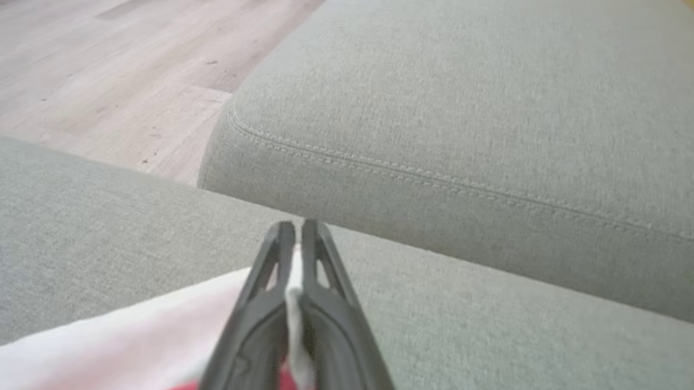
Depth of the spot at (60, 218) from the viewer, in cm? Reply in plain English.
The spot at (60, 218) sits about 21.8 centimeters away.
How much more distant from the viewpoint is the spot at (171, 124) than the spot at (677, 216), in cm? Reply in plain English.
Estimated 64.1 centimeters.
Estimate how far the spot at (171, 124) lies from the spot at (12, 352) in the physical scene. (in cm) Reply in plain English.
I get 90.4 centimeters.
Depth estimate for the spot at (131, 353), please. (in cm) Reply in plain English.
13.3 centimeters from the camera.
Is the spot at (655, 230) at a shallower depth than the spot at (12, 352)?
No
What's the depth of the spot at (516, 43) in this frame, in cm? Reply in plain English.
It's roughly 46.7 centimeters from the lens.
Now find how far the spot at (655, 230) is from the spot at (60, 218). (in cm) Reply in plain English.
About 37.2 centimeters apart.
